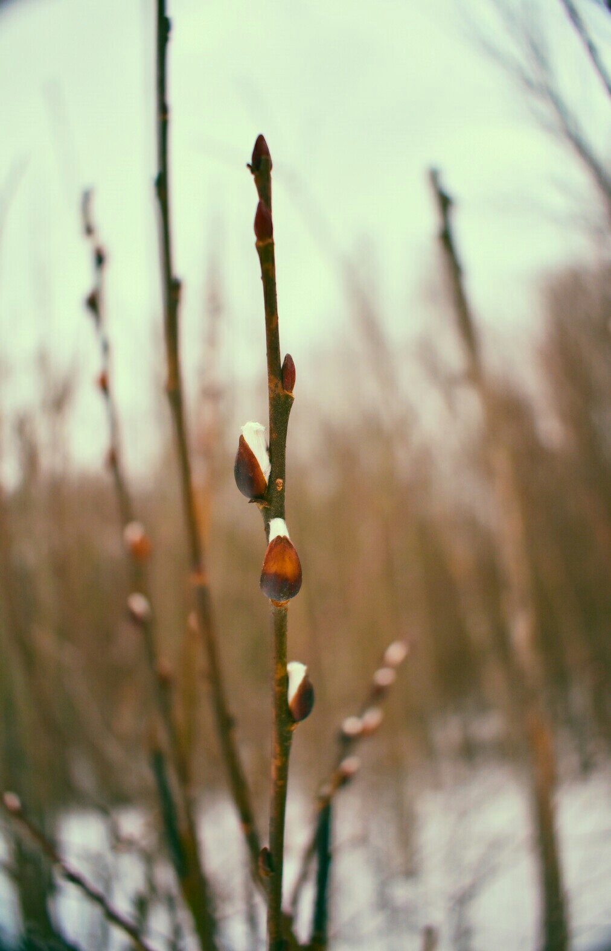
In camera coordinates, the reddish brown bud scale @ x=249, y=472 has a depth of 0.12 m.
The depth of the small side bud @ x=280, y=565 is 0.12 m.
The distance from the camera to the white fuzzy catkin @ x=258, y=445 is 0.12 m.
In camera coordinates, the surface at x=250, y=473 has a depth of 0.12 m.
